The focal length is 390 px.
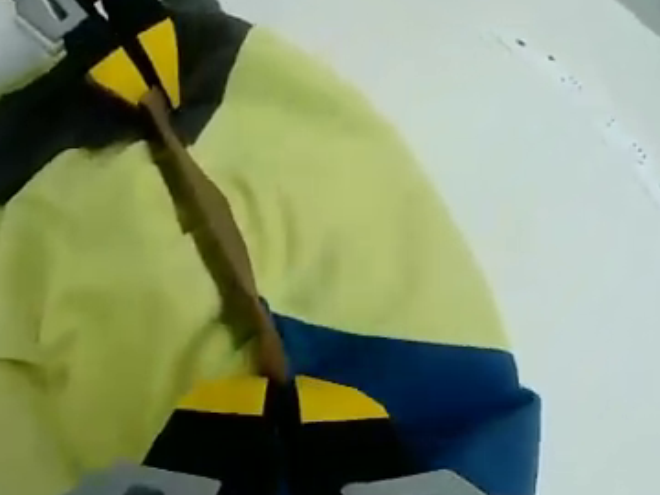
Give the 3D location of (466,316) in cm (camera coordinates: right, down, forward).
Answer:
(5.4, 2.8, 14.6)

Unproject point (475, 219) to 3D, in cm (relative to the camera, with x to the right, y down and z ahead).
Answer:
(7.2, -1.2, 18.2)

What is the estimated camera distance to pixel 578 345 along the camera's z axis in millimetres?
160

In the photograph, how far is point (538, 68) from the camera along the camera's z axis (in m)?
0.276

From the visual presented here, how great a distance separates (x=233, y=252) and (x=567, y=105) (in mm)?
281

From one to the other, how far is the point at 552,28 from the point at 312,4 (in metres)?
0.283

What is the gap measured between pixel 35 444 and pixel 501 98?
1.040 feet

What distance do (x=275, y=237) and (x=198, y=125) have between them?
0.245ft

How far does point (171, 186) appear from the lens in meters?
0.155

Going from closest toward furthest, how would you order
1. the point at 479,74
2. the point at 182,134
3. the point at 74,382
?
the point at 74,382
the point at 182,134
the point at 479,74

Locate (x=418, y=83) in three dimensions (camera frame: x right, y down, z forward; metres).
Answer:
(0.060, -0.103, 0.230)

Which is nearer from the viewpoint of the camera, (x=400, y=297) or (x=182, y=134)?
(x=400, y=297)

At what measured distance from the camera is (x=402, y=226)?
16.1cm

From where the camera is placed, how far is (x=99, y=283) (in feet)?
0.421

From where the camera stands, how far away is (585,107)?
0.262 metres

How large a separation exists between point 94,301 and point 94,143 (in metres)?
0.088

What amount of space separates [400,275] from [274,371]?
6.2 centimetres

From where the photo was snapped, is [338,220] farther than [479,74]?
No

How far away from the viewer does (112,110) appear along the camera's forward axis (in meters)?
0.173

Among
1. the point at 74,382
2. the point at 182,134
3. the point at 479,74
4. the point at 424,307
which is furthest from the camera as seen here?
the point at 479,74

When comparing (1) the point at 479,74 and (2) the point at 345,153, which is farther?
(1) the point at 479,74

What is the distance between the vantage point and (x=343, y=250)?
0.151 metres

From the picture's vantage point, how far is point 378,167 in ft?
0.574
